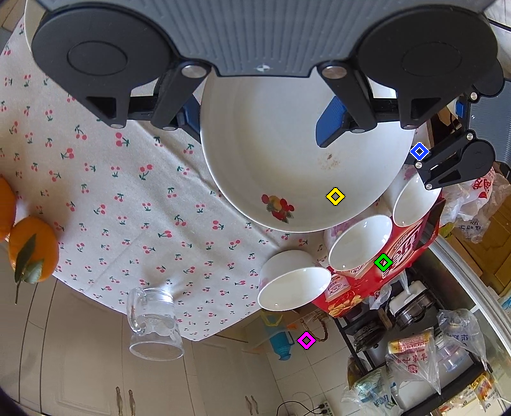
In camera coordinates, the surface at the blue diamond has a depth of 18.4cm.
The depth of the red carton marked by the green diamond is 54.2cm.
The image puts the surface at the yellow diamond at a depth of 18.1cm.
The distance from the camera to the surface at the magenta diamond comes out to 153.2cm.
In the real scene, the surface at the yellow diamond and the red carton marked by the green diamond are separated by 47.1cm, point to point.
